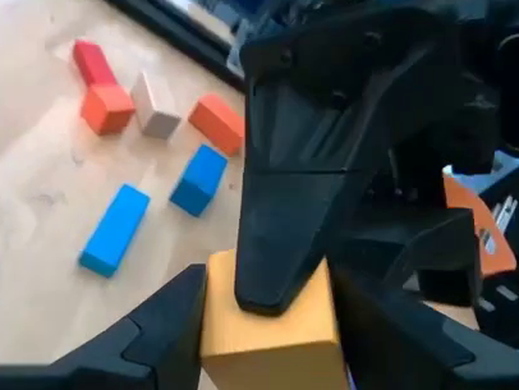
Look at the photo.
- Swinging the camera right or left would put the orange cube at pixel x=108, y=109 closer to the centre of view. Which is it?
= left
- Along the image's horizontal, which way should someone push the orange cube at pixel x=108, y=109 to move it toward the light-blue cube at pixel x=196, y=188, left or right?
= right
- Counting sideways only, which of the light blue cube at pixel x=108, y=244 or the light-blue cube at pixel x=196, y=188 sits farther from the right side of the frame?
= the light blue cube
- Compared with panning right, does panning the camera left carry more or less chance of the light blue cube at pixel x=108, y=244 blocking the middle of the view?
= more
